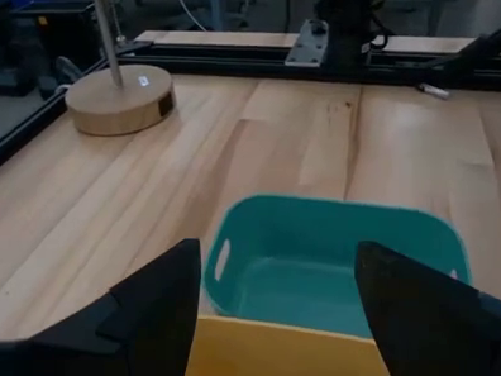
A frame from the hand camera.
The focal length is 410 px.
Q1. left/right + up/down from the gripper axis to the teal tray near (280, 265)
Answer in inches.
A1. right 0.8 in / down 4.4 in

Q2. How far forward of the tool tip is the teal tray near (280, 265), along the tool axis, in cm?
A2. 18.4 cm

